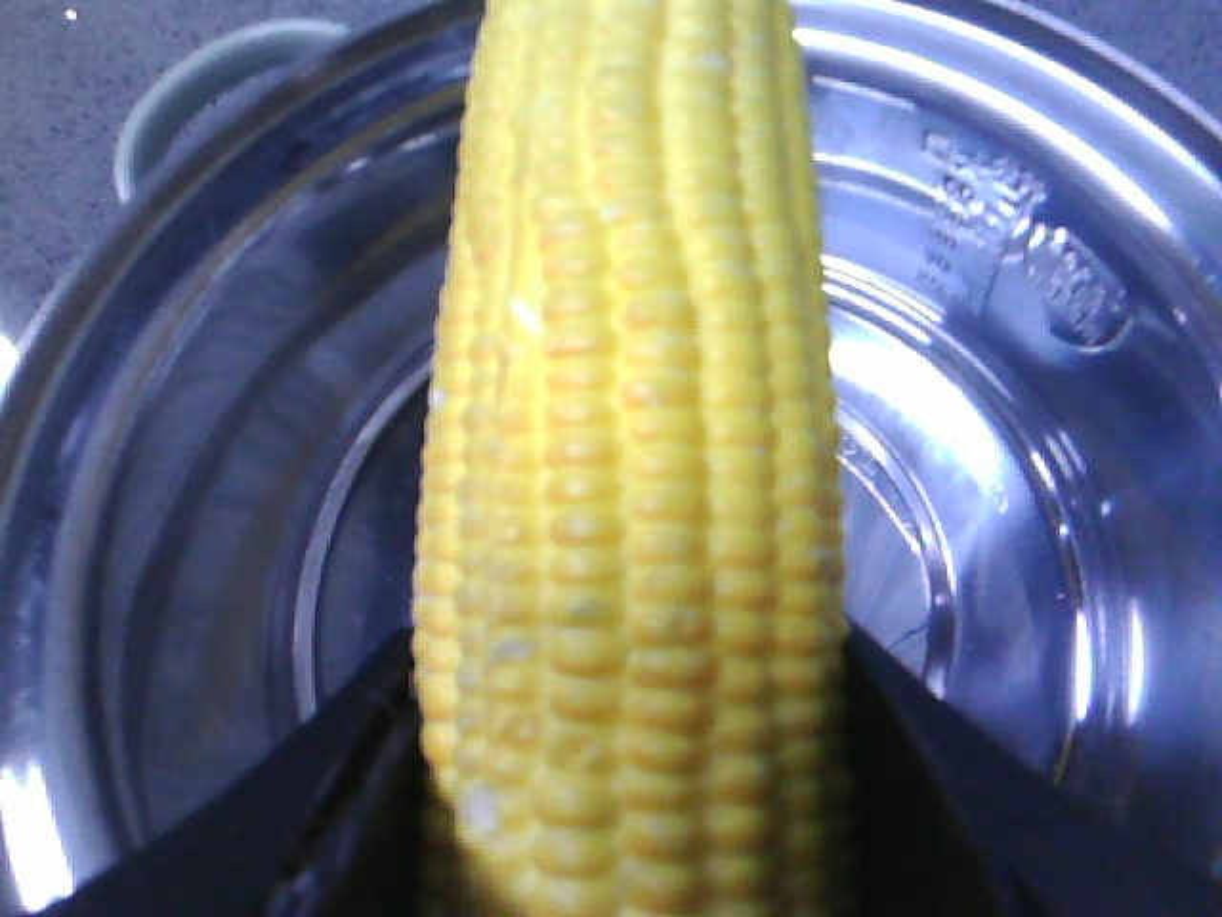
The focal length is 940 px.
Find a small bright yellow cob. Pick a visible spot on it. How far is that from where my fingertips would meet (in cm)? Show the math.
Where the fingertips would meet: pixel (628, 694), depth ≈ 11.7 cm
Small bright yellow cob: pixel (631, 625), depth ≈ 8.9 cm
Ahead = object depth − fingertip depth = 8.9 − 11.7 = -2.8 cm
Right of the fingertips ≈ -0.1 cm
Down from the fingertips ≈ -1.4 cm
Total distance = √(ahead² + right² + down²) = √((-2.8)² + (-0.1)² + (-1.4)²) = 3.1 cm
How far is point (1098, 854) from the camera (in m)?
0.066
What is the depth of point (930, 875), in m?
0.075
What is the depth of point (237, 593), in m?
0.206
